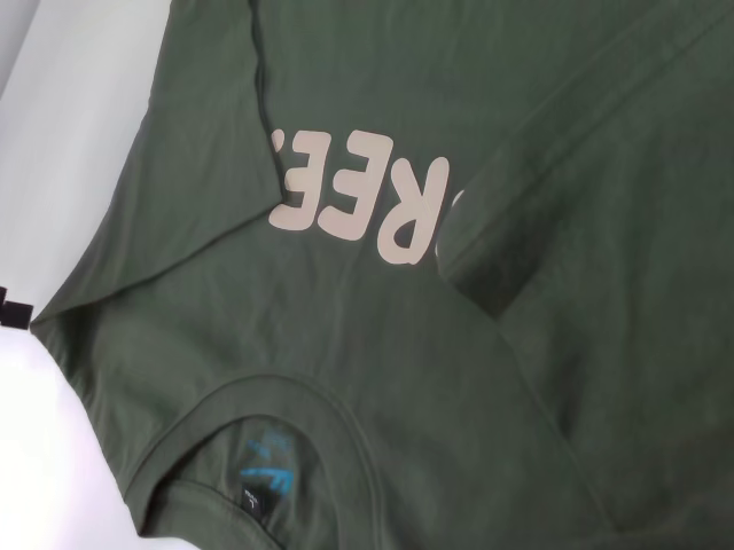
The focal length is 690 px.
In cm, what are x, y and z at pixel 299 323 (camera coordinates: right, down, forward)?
(-3.7, 2.3, 34.7)

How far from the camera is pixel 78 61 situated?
0.63 m

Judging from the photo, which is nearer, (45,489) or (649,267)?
(649,267)

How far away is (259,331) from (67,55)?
0.43 m

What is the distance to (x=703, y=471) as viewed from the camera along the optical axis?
0.690 feet

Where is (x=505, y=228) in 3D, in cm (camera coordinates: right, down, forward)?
(4.9, -1.8, 26.0)

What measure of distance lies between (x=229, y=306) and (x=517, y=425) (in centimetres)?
19.2

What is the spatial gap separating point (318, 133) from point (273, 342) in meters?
0.12

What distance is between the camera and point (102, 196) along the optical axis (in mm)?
537

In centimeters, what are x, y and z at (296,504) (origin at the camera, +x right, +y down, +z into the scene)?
(-3.5, 10.3, 31.6)

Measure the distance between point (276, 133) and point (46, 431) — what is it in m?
0.28

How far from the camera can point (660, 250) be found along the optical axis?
0.24m

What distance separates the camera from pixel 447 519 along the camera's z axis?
0.26 m

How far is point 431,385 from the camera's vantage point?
284 mm

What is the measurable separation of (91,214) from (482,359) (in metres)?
0.38

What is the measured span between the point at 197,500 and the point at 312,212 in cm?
16.0

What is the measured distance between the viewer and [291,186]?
38.1 centimetres

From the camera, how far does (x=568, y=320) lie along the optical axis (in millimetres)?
251

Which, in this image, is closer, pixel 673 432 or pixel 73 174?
pixel 673 432

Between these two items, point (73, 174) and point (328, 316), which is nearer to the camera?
point (328, 316)

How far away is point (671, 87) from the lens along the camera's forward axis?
252mm

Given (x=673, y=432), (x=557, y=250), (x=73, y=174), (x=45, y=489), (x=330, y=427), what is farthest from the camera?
(x=73, y=174)

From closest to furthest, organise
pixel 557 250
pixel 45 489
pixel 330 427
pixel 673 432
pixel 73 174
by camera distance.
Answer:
pixel 673 432 < pixel 557 250 < pixel 330 427 < pixel 45 489 < pixel 73 174
